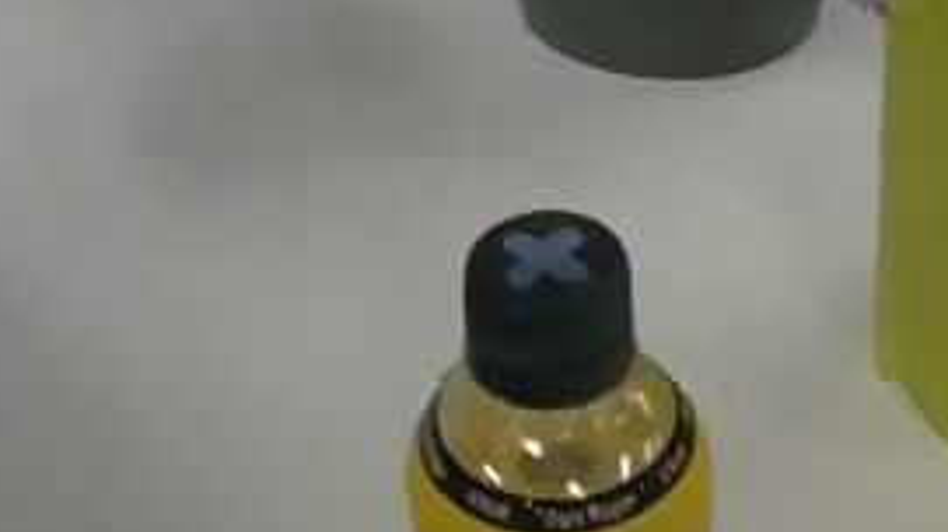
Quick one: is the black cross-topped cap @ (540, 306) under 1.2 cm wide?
no
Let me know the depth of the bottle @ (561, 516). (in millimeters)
approx. 257 mm
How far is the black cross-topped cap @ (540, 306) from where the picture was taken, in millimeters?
approx. 237 mm
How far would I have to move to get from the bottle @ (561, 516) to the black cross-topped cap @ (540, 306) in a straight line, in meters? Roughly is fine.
approx. 0.04 m
